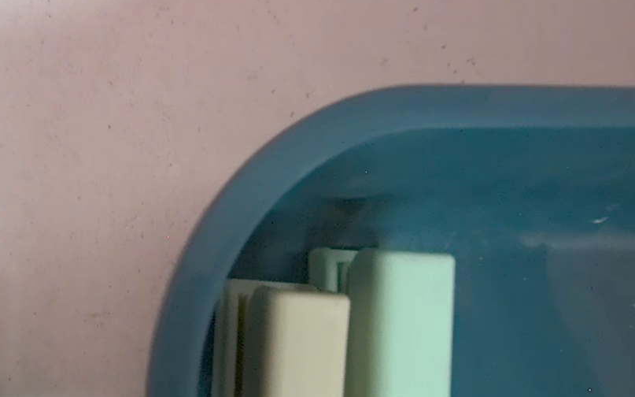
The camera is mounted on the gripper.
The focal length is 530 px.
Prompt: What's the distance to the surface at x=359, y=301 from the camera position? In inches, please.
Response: 5.5 inches.

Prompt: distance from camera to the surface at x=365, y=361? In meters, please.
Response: 0.137 meters.

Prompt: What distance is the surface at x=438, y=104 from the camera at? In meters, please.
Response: 0.107 meters.

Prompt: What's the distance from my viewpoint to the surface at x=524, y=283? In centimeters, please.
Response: 18.9 centimeters.

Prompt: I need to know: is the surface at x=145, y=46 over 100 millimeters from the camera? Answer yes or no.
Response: Yes.

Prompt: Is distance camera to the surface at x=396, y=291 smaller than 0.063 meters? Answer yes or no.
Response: No.

